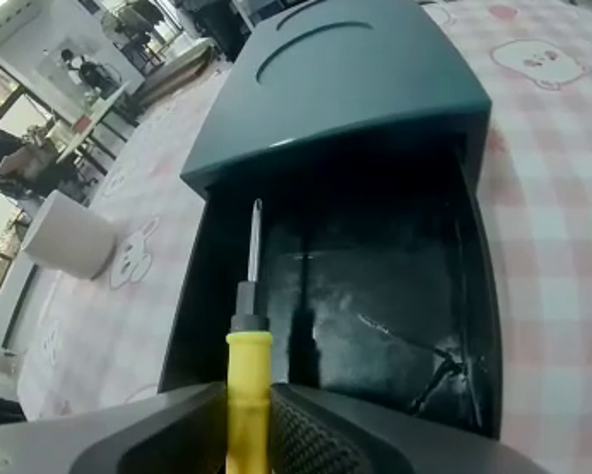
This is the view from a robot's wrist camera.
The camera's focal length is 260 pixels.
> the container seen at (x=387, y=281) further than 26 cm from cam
no
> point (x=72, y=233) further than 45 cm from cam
no
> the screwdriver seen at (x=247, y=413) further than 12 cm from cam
no
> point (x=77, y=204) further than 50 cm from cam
no
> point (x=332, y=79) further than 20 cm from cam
no
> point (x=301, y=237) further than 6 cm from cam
yes
